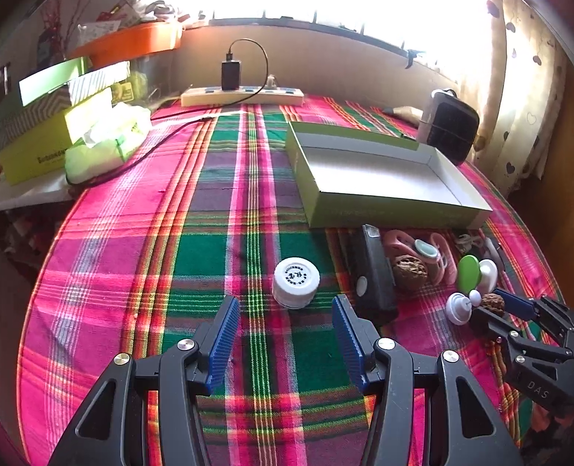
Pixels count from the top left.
Q1. what depth is pixel x=359, y=386 at
1. 3.6in
2. 2.5in
A1. 2

Q2. Which is nearer in depth, pixel x=143, y=351 or pixel x=470, y=287?
1. pixel x=470, y=287
2. pixel x=143, y=351
A2. 2

Q3. What's the distance to pixel x=131, y=226 from the camera position?
1. 1.5in
2. 0.8in
3. 6.3in
4. 3.1in
A3. 3

Q4. Report the point-to-point distance between pixel x=131, y=226 and pixel x=143, y=351.
1. 4.2in
2. 2.1in
A4. 1

